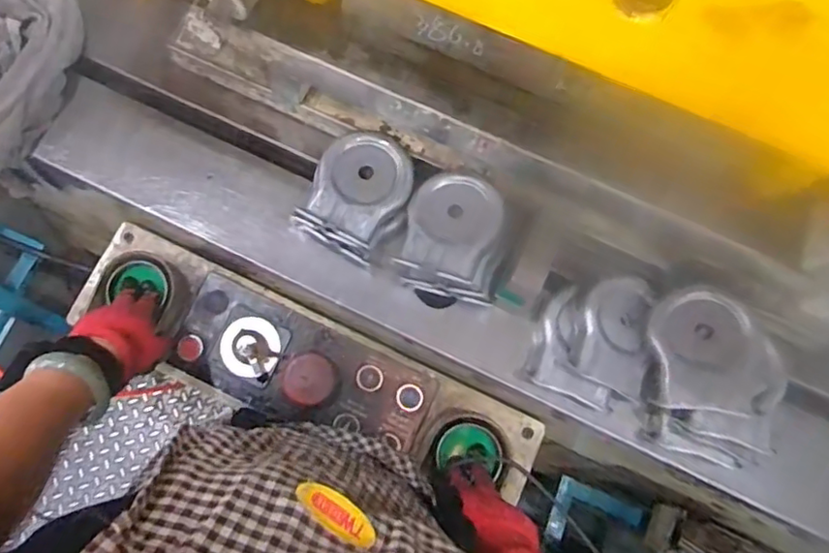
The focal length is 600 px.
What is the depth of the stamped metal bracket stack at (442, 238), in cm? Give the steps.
Edge pixels: (466, 174), (438, 294)
Physical span ≈ 13.1 cm
Span in pixels = √((466 − 438)² + (294 − 174)²) = 123 px
Distance from the camera = focal length × physical span ÷ span in pixels = 600 × 13.1 ÷ 123 = 63.9 cm
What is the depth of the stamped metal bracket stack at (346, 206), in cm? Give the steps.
Edge pixels: (388, 138), (327, 246)
Physical span ≈ 13.9 cm
Span in pixels = √((388 − 327)² + (246 − 138)²) = 124 px
Distance from the camera = focal length × physical span ÷ span in pixels = 600 × 13.9 ÷ 124 = 67.3 cm
